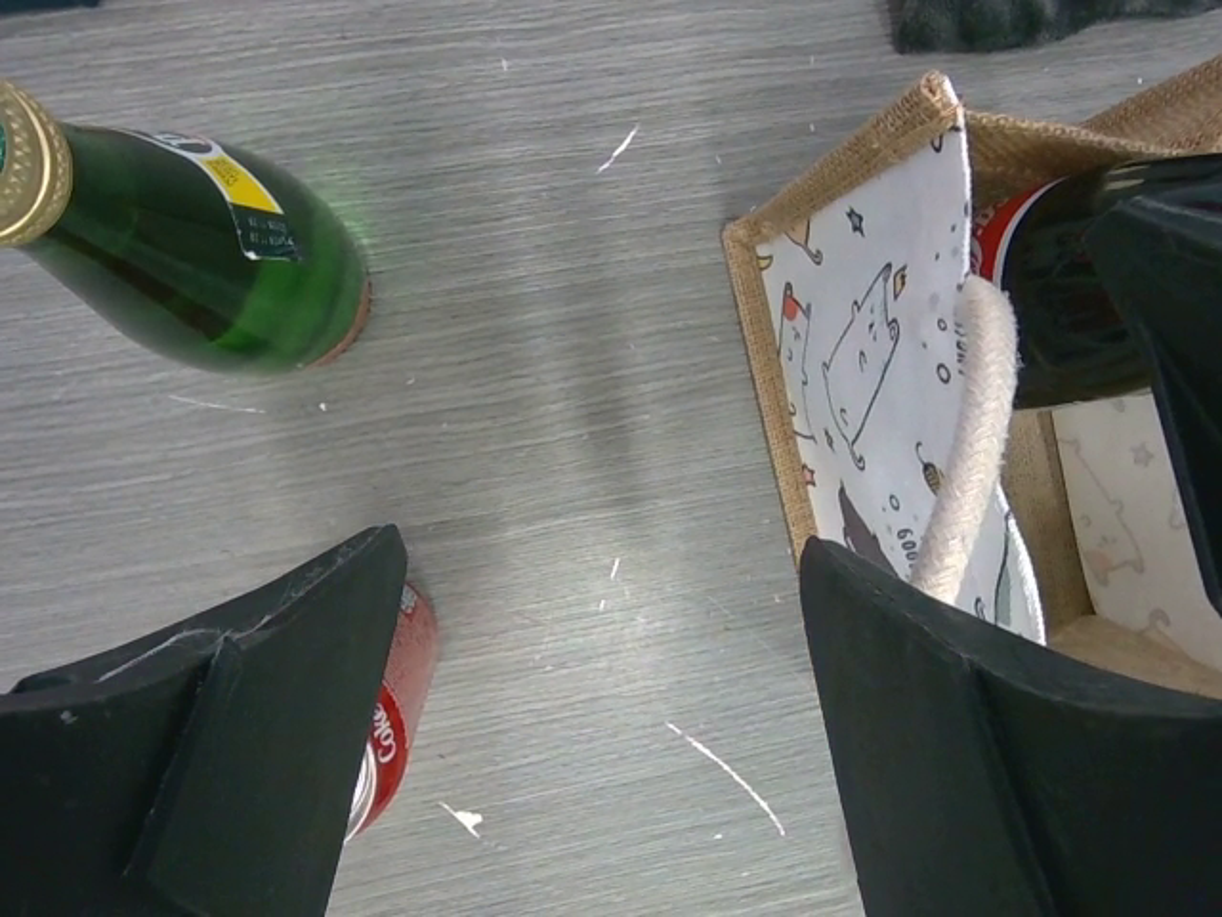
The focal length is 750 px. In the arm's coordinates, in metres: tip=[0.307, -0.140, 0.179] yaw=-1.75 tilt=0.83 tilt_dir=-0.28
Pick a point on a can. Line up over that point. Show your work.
Can: at (413, 644)
Where the gripper would land: (562, 478)
Offset right in the image ≈ -0.055 m
Offset up in the image ≈ -0.056 m
Image right, in the arm's axes = (cos(yaw), sin(yaw)) = (cos(-1.75), sin(-1.75)) = (-0.178, -0.984)
Image up, in the arm's axes = (-sin(yaw), cos(yaw)) = (0.984, -0.178)
Move = offset right * image right + offset up * image up = -0.055 * (-0.178, -0.984) + (-0.056) * (0.984, -0.178) = (-0.045, 0.064) m
New position = tip + move = (0.307, -0.140) + (-0.045, 0.064) = (0.262, -0.076) m
Length of the move = sqrt((-0.045)^2 + 0.064^2) = 0.078 m
Already lined up (within 0.02 m)? 0.078 >= 0.02, so no
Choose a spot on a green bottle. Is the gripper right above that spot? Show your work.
Green bottle: at (197, 247)
Where the gripper would land: (562, 478)
Offset right in the image ≈ -0.090 m
Offset up in the image ≈ 0.063 m
Image right, in the arm's axes = (cos(yaw), sin(yaw)) = (cos(-1.75), sin(-1.75)) = (-0.178, -0.984)
Image up, in the arm's axes = (-sin(yaw), cos(yaw)) = (0.984, -0.178)
Move = offset right * image right + offset up * image up = -0.090 * (-0.178, -0.984) + 0.063 * (0.984, -0.178) = (0.078, 0.077) m
New position = tip + move = (0.307, -0.140) + (0.078, 0.077) = (0.385, -0.063) m
Length of the move = sqrt(0.078^2 + 0.077^2) = 0.110 m
Lined up (within 0.02 m)? 0.110 >= 0.02, so no
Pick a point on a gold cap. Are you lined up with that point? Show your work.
Gold cap: at (35, 161)
Where the gripper would land: (562, 478)
Offset right in the image ≈ -0.094 m
Offset up in the image ≈ 0.066 m
Image right, in the arm's axes = (cos(yaw), sin(yaw)) = (cos(-1.75), sin(-1.75)) = (-0.178, -0.984)
Image up, in the arm's axes = (-sin(yaw), cos(yaw)) = (0.984, -0.178)
Move = offset right * image right + offset up * image up = -0.094 * (-0.178, -0.984) + 0.066 * (0.984, -0.178) = (0.082, 0.081) m
New position = tip + move = (0.307, -0.140) + (0.082, 0.081) = (0.389, -0.059) m
Length of the move = sqrt(0.082^2 + 0.081^2) = 0.115 m
Lined up (within 0.02 m)? 0.115 >= 0.02, so no
